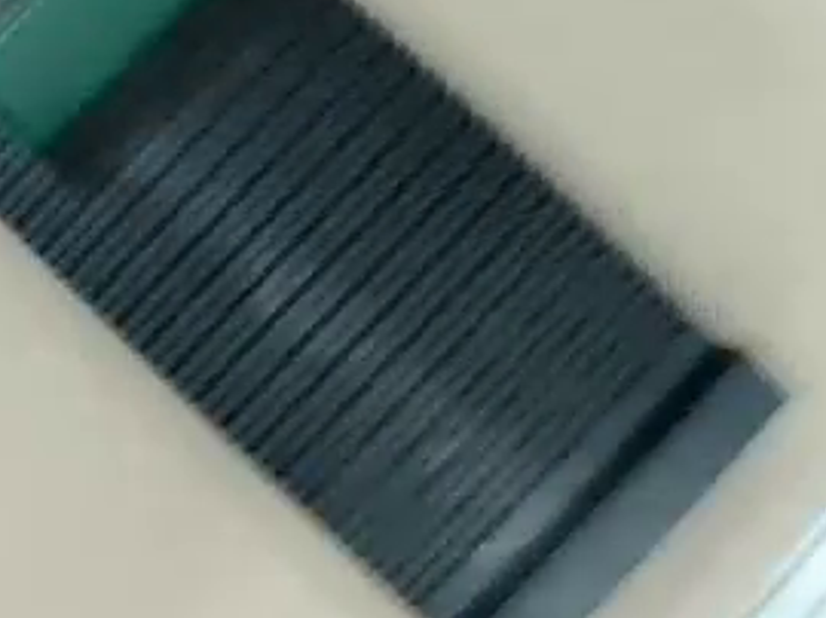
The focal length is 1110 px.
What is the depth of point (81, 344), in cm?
48.5
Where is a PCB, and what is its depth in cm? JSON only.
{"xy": [93, 13], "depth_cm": 43.1}
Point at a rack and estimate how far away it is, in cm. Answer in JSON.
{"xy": [338, 335], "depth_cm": 46.3}
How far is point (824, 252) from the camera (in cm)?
47.0
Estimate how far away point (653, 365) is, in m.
0.45
